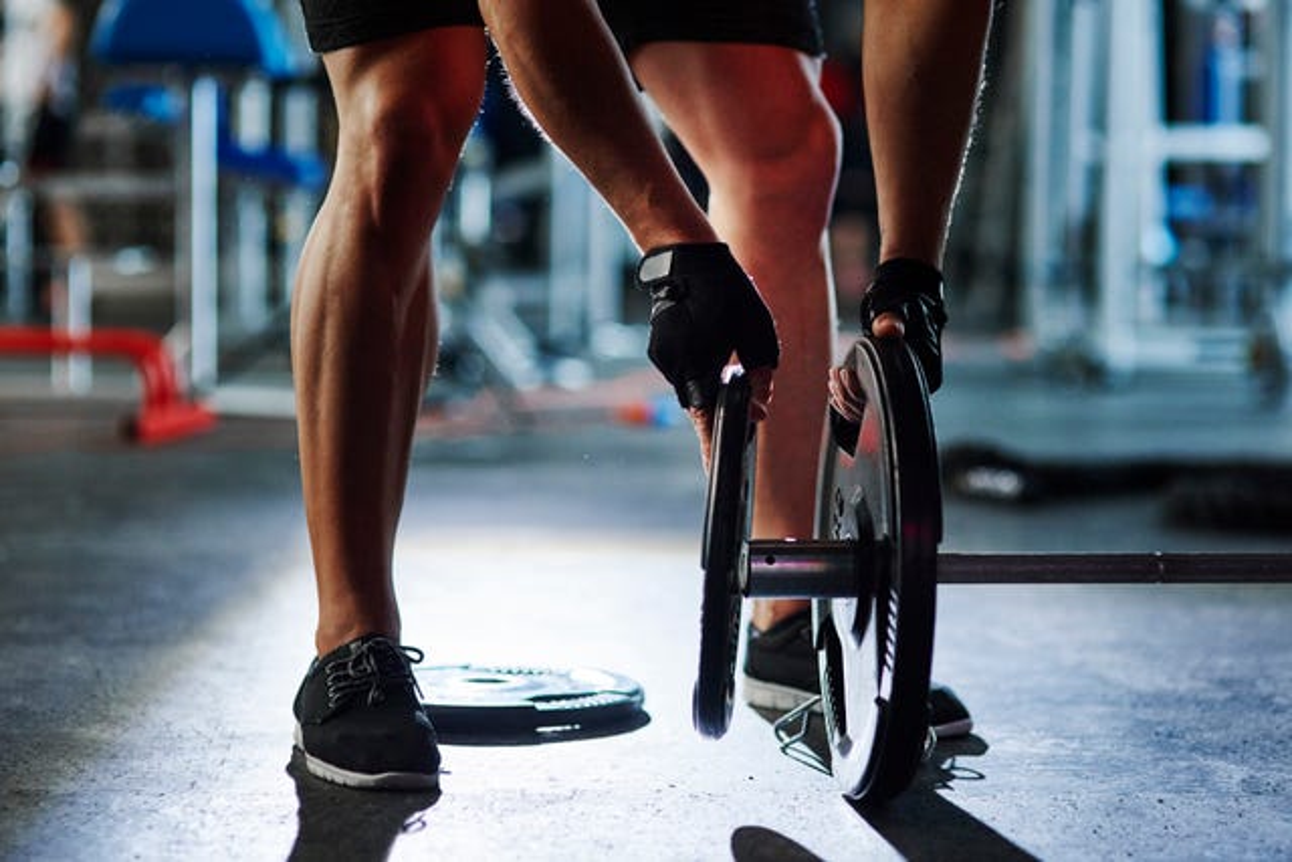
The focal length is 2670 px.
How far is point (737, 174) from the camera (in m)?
2.524
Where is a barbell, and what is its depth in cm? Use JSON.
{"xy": [879, 570], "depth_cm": 202.8}
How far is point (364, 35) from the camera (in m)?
2.313
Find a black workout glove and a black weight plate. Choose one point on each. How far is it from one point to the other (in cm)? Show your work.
Black workout glove: at (703, 317), depth ≈ 200.8 cm
Black weight plate: at (895, 580), depth ≈ 197.3 cm
Difference in the image plane ≈ 24.1 cm
Depth difference = 200.8 - 197.3 = 3.5 cm
Total distance = sqrt(difference in the image plane^2 + depth difference^2) = sqrt(24.1^2 + 3.5^2) = 24.4 cm
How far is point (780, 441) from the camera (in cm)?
252.0
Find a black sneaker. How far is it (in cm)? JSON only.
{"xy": [802, 679], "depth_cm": 250.3}
